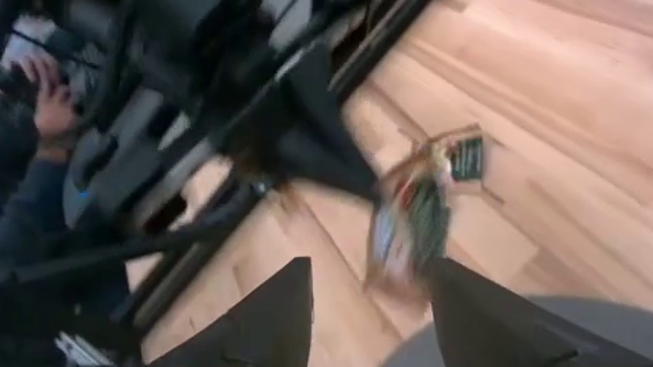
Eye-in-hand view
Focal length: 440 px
nearer the camera, the surface at (272, 55) or the surface at (649, 12) = surface at (272, 55)
distance between the surface at (197, 286) and the surface at (421, 348) (inches) = 13.8
measured depth of the surface at (63, 344) (inches) = 22.2
the surface at (197, 286) range from camera (inches) = 23.8
